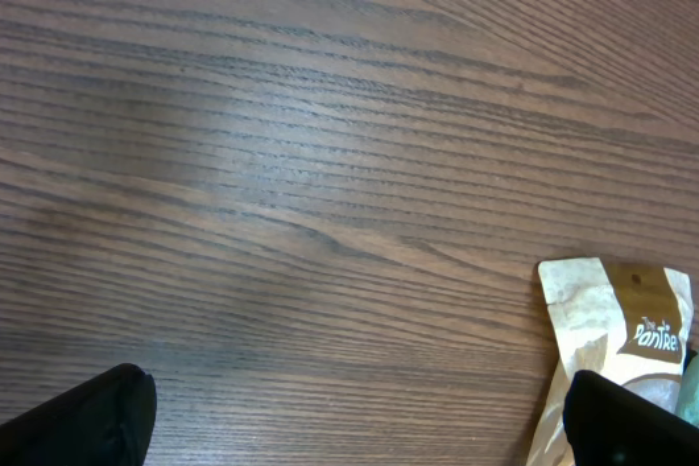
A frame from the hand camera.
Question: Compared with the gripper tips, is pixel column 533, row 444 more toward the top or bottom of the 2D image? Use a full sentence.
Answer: Pixel column 533, row 444 is closer to the bottom edge than the gripper tips.

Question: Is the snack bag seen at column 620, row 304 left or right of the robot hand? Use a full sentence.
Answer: From the hand's current position, the snack bag seen at column 620, row 304 is to the right.

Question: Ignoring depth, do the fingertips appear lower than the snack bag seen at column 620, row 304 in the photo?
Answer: Yes.

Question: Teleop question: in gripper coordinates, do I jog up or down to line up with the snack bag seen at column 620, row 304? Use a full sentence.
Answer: To aim directly at the snack bag seen at column 620, row 304, the end effector must shift, in its own frame, down.

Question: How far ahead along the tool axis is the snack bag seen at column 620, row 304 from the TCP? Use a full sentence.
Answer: Only counting the approach direction, the snack bag seen at column 620, row 304 is forward of the fingertip plane by 144 millimeters.

